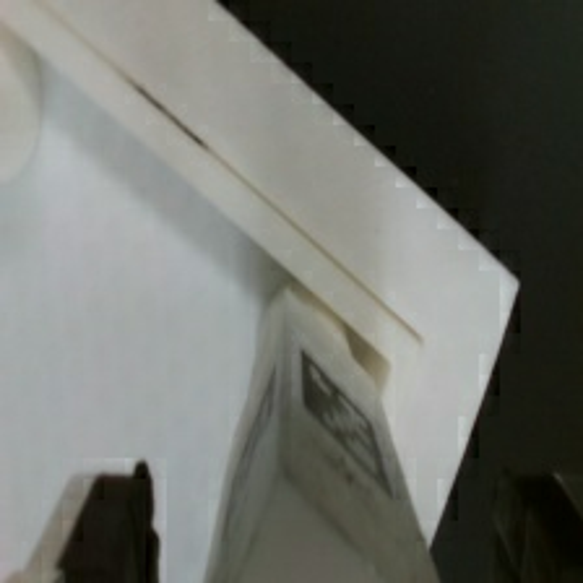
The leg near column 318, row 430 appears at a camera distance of three inches.
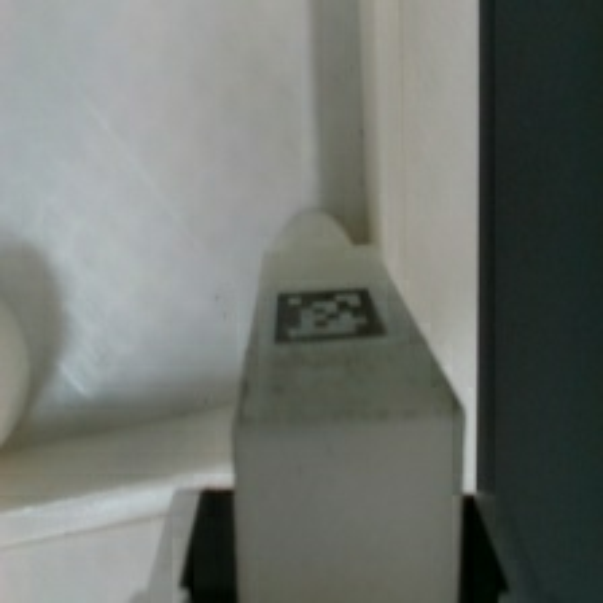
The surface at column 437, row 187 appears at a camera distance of five inches.
